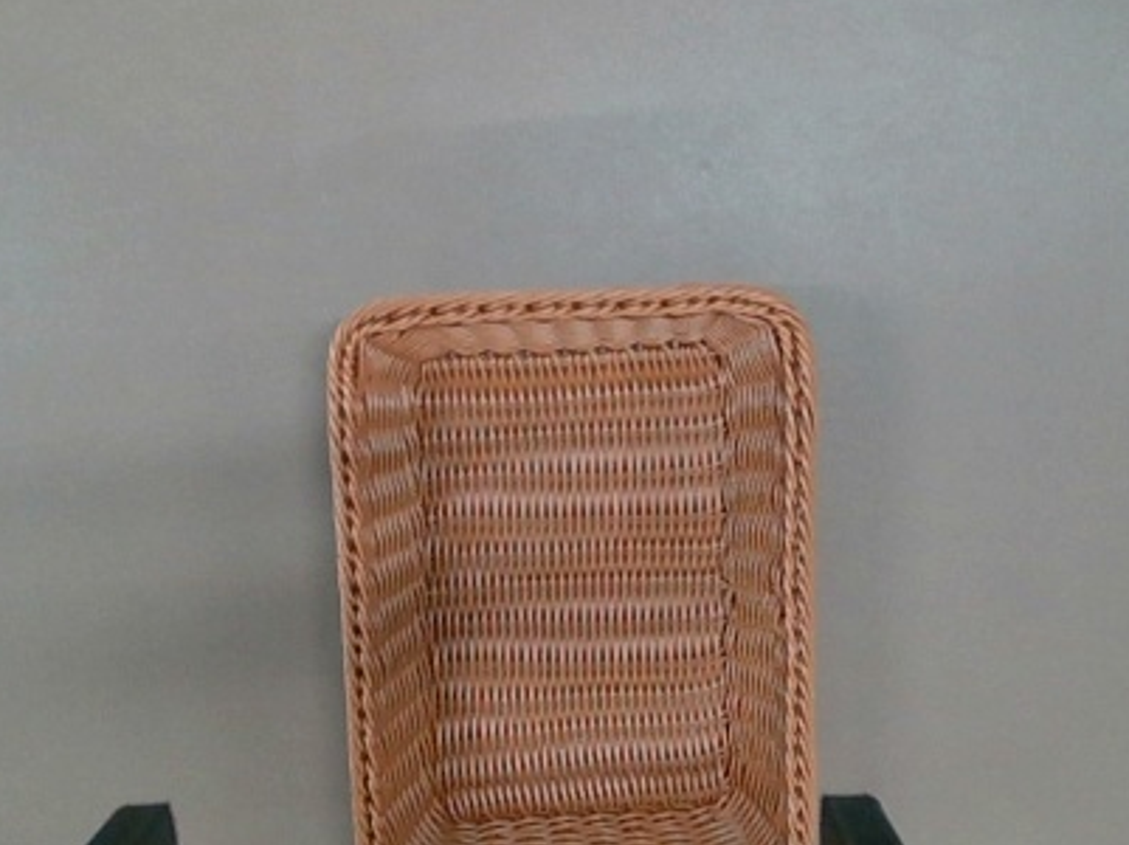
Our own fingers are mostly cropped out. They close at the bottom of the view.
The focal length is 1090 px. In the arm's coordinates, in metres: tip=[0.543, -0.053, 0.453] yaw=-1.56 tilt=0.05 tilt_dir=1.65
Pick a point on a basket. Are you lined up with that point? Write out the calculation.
Basket: pixel (575, 471)
Where the gripper would land: (584, 433)
Error right in the picture: about -0.005 m
Error up in the picture: about -0.022 m
Picture right, in the arm's axes = (cos(yaw), sin(yaw)) = (cos(-1.56), sin(-1.56)) = (0.011, -1.000)
Picture up, in the arm's axes = (-sin(yaw), cos(yaw)) = (1.000, 0.011)
Move = error right * picture right + error up * picture up = -0.005 * (0.011, -1.000) + (-0.022) * (1.000, 0.011) = (-0.022, 0.005) m
Target = tip + move = (0.543, -0.053) + (-0.022, 0.005) = (0.521, -0.048) m
Distance to move = sqrt((-0.022)^2 + 0.005^2) = 0.023 m
Lined up (within 0.02 m)? 0.023 >= 0.02, so no
